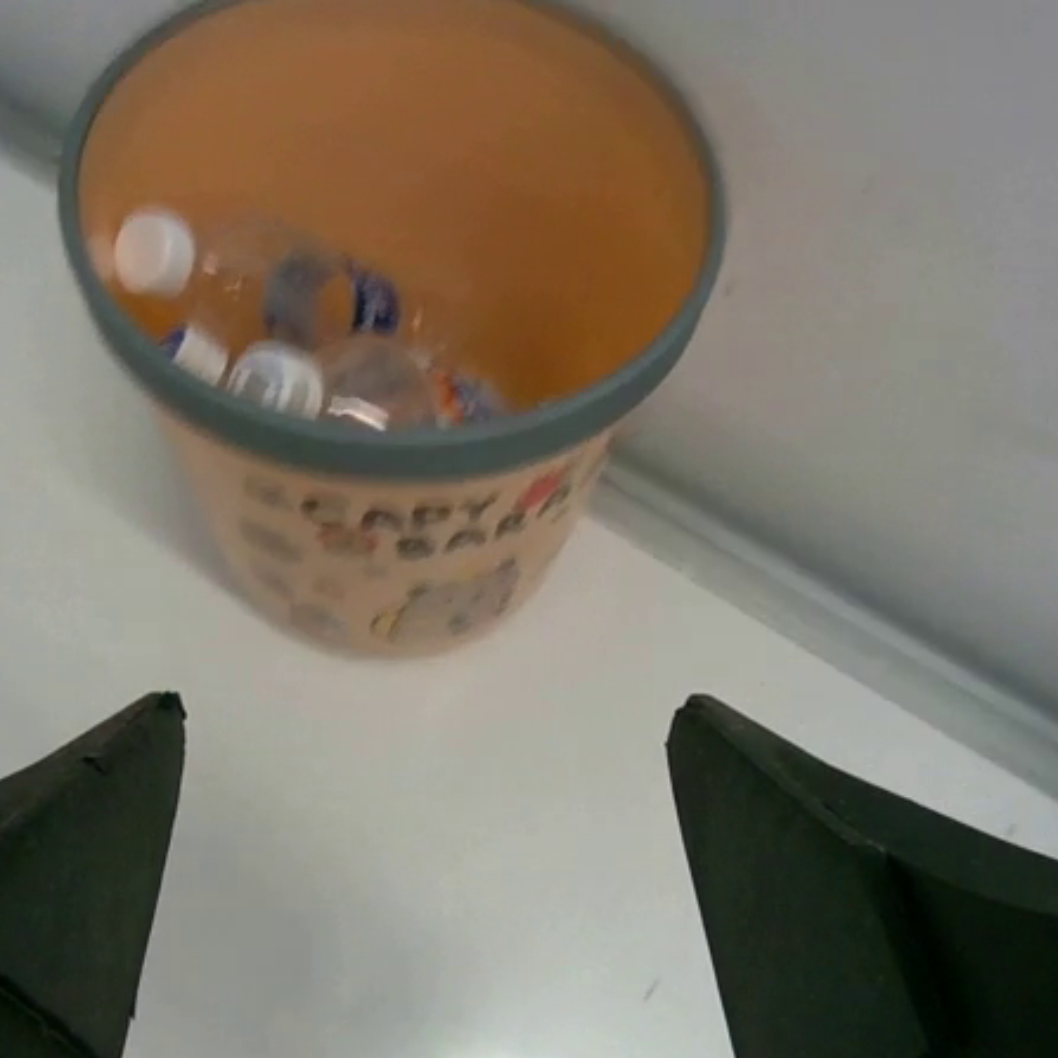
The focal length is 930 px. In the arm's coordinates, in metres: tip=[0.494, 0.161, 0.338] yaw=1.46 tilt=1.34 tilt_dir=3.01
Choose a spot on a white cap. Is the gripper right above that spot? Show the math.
White cap: at (155, 242)
Spot straight below the gripper: (385, 950)
Error right in the picture ≈ -0.097 m
Error up in the picture ≈ 0.231 m
Picture right, in the arm's axes = (cos(yaw), sin(yaw)) = (cos(1.46), sin(1.46)) = (0.111, 0.994)
Picture up, in the arm's axes = (-sin(yaw), cos(yaw)) = (-0.994, 0.111)
Move = error right × picture right + error up × picture up = -0.097 × (0.111, 0.994) + 0.231 × (-0.994, 0.111) = (-0.240, -0.071) m
Target = tip + move = (0.494, 0.161) + (-0.240, -0.071) = (0.254, 0.090) m
Distance to move = √((-0.240)² + (-0.071)²) = 0.250 m
Lined up (within 0.02 m)? 0.250 ≥ 0.02, so no
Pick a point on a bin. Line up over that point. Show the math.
Bin: at (486, 143)
Spot straight below the gripper: (385, 950)
Error right in the picture ≈ 0.038 m
Error up in the picture ≈ 0.331 m
Picture right, in the arm's axes = (cos(yaw), sin(yaw)) = (cos(1.46), sin(1.46)) = (0.111, 0.994)
Picture up, in the arm's axes = (-sin(yaw), cos(yaw)) = (-0.994, 0.111)
Move = error right × picture right + error up × picture up = 0.038 × (0.111, 0.994) + 0.331 × (-0.994, 0.111) = (-0.325, 0.075) m
Target = tip + move = (0.494, 0.161) + (-0.325, 0.075) = (0.169, 0.236) m
Distance to move = √((-0.325)² + 0.075²) = 0.334 m
Already lined up (within 0.02 m)? 0.334 ≥ 0.02, so no
